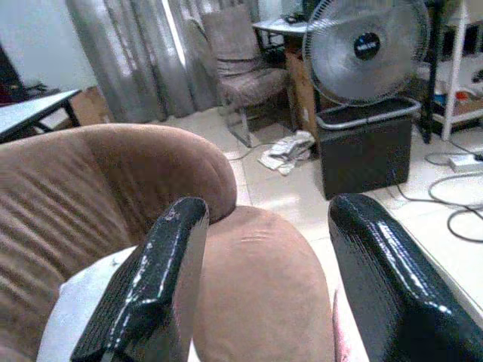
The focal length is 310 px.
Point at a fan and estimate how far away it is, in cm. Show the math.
Position in the image: (364, 45)
Endpoints: (306, 64), (416, 64)
Apparent size = 416 - 306 = 110 px
Physical size: about 41.1 cm
Depth = focal length * physical size / apparent size = 310 * 41.1 / 110 = 115.8 cm
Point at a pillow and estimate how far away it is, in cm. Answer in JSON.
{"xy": [81, 293], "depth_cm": 50.5}
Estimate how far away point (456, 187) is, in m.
1.257
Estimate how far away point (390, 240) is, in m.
0.069
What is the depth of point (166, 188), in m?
0.790
